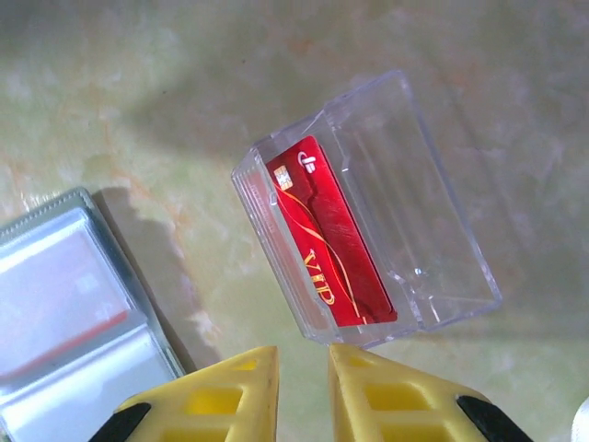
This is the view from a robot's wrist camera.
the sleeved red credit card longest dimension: 8.8 cm
